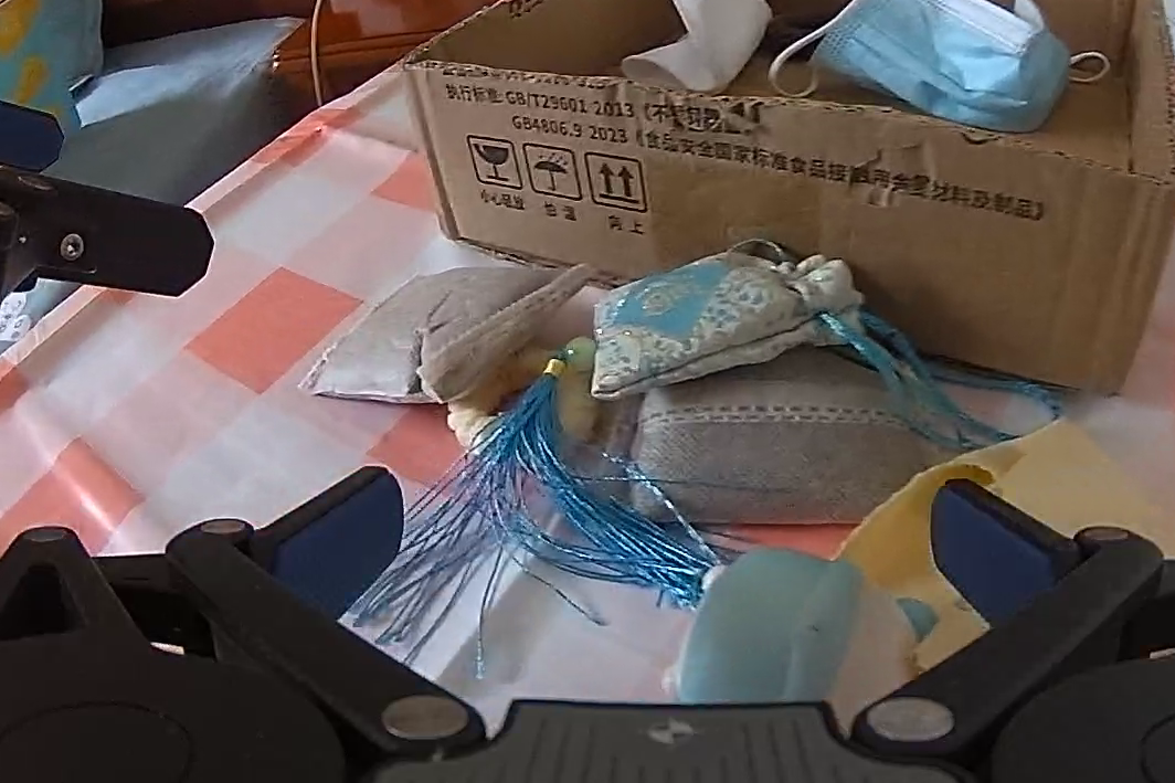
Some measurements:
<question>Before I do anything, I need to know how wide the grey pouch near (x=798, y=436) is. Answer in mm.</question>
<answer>Something like 44 mm.</answer>
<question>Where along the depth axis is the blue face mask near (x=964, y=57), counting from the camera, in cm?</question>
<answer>The depth is 32.4 cm.</answer>
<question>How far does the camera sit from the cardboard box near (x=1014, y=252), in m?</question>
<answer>About 0.209 m.</answer>
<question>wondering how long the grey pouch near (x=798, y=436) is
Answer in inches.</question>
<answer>It's 3.4 in long.</answer>
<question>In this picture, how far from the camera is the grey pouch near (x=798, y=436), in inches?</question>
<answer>It's 8.4 in away.</answer>
